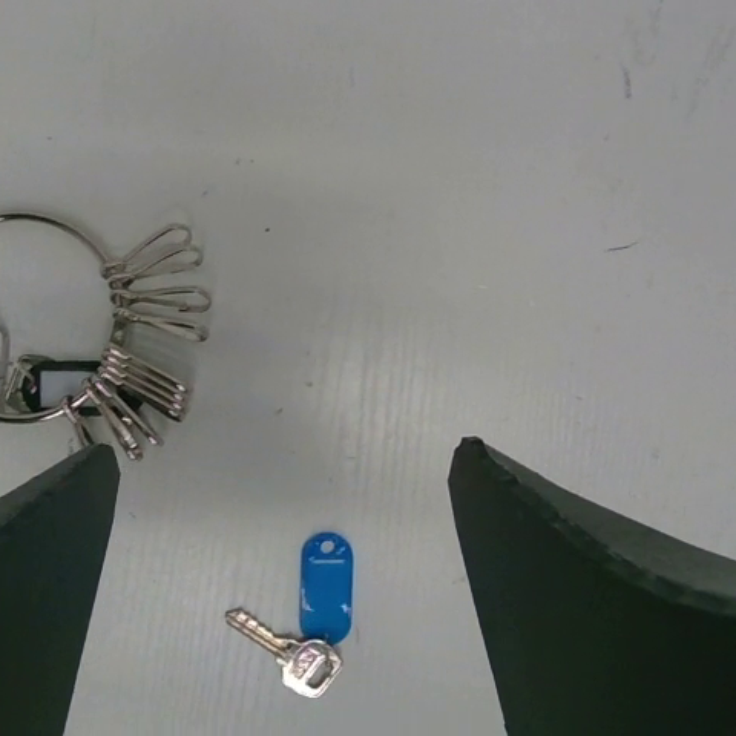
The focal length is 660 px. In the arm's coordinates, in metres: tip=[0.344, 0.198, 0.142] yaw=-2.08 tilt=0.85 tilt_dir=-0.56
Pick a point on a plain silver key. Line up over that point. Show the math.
Plain silver key: at (307, 658)
Where the gripper would land: (268, 406)
Error right in the picture ≈ 0.016 m
Error up in the picture ≈ -0.108 m
Picture right, in the arm's axes = (cos(yaw), sin(yaw)) = (cos(-2.08), sin(-2.08)) = (-0.487, -0.873)
Picture up, in the arm's axes = (-sin(yaw), cos(yaw)) = (0.873, -0.487)
Move = error right · picture right + error up · picture up = 0.016 · (-0.487, -0.873) + (-0.108) · (0.873, -0.487) = (-0.102, 0.039) m
Goal = tip + move = (0.344, 0.198) + (-0.102, 0.039) = (0.242, 0.237) m
Length of the move = √((-0.102)² + 0.039²) = 0.109 m
Lined up to begin with (within 0.02 m)? 0.109 ≥ 0.02, so no
